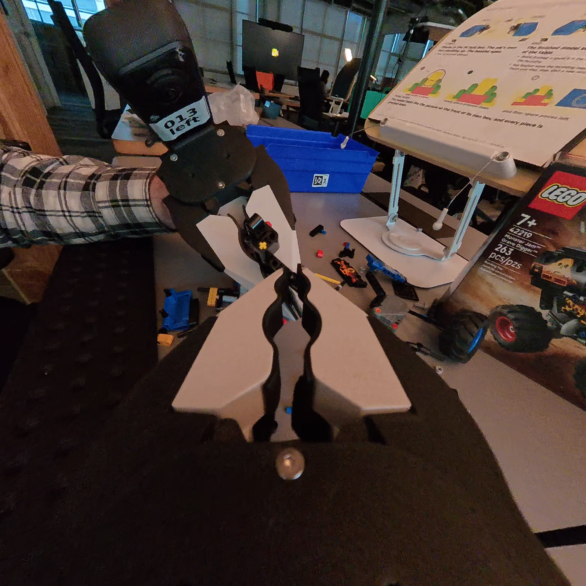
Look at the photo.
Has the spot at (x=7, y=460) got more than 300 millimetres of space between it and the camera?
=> No.
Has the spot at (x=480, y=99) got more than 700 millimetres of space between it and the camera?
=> No.
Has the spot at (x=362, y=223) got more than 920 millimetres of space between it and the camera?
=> No.
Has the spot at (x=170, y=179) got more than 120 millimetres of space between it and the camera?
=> Yes.
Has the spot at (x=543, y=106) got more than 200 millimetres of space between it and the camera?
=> Yes.
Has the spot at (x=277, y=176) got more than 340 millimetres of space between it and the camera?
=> No.
